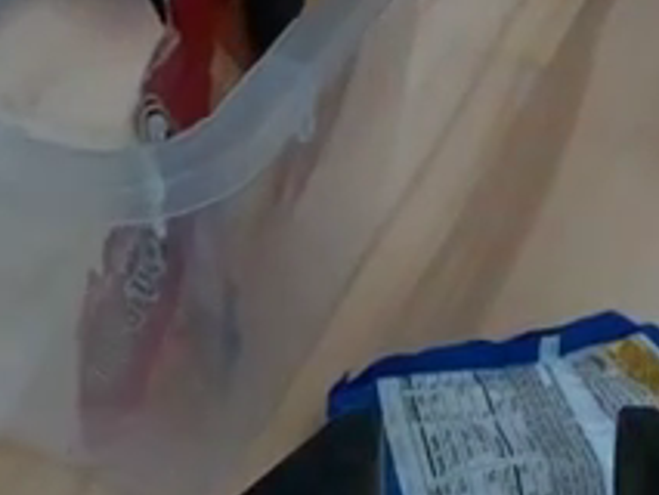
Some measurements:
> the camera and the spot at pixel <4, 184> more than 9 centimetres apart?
Yep.
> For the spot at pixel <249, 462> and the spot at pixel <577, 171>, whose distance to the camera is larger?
The spot at pixel <577, 171>.
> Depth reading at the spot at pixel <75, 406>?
Approximately 28.0 centimetres.
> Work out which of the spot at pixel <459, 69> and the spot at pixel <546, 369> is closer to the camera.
The spot at pixel <546, 369>.
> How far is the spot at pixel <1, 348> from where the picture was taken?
Approximately 26.8 centimetres.
